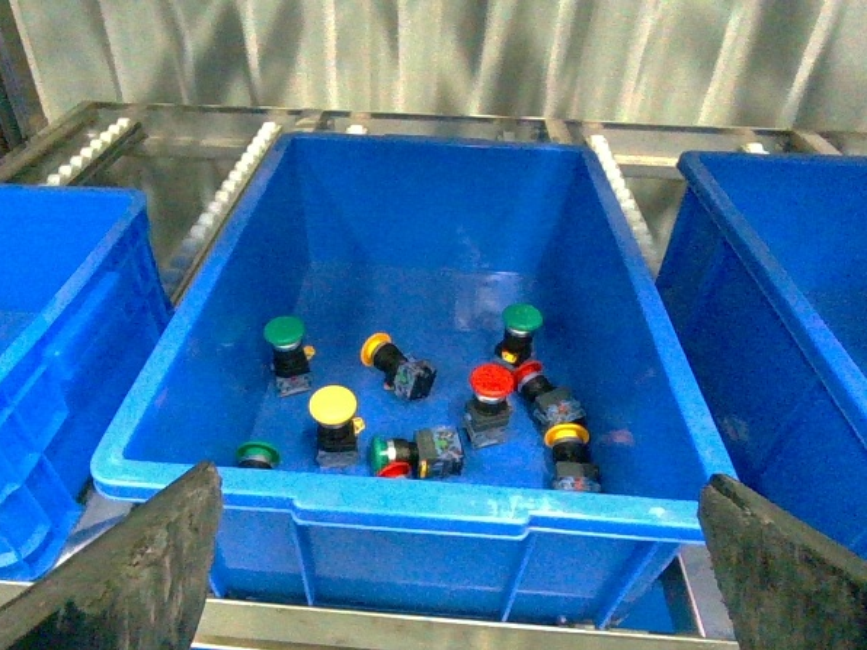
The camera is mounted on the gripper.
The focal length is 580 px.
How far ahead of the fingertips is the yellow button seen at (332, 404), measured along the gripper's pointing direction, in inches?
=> 12.8 in
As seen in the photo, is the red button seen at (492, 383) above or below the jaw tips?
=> above
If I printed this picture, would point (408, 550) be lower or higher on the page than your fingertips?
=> lower
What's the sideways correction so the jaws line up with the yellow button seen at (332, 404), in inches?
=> 2.6 in to the left
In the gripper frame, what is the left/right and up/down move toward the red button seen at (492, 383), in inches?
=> 2.9 in to the right / 8.2 in down
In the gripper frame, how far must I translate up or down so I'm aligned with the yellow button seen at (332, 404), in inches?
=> 8.2 in down
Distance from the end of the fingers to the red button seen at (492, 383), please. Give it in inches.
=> 16.6 in
